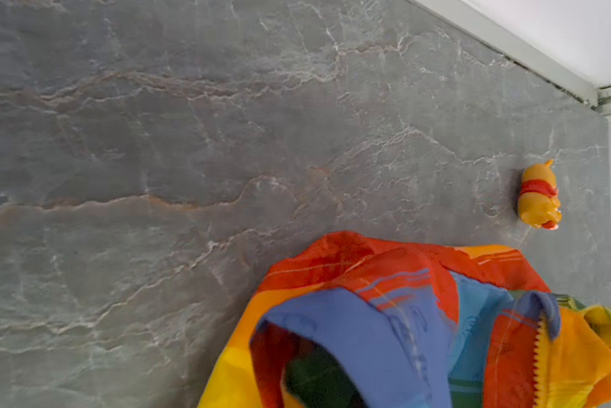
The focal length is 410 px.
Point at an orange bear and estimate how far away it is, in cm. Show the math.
Position in the image: (540, 194)
Endpoints: (531, 165), (542, 228)
Size in the image = √((542 − 531)² + (228 − 165)²) = 64 px
True size ≈ 4.9 cm
Distance = focal length × true size / size in the image = 410 × 4.9 / 64 = 31.4 cm
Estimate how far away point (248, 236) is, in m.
0.181
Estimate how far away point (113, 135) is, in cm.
14.7
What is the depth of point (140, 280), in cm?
15.1
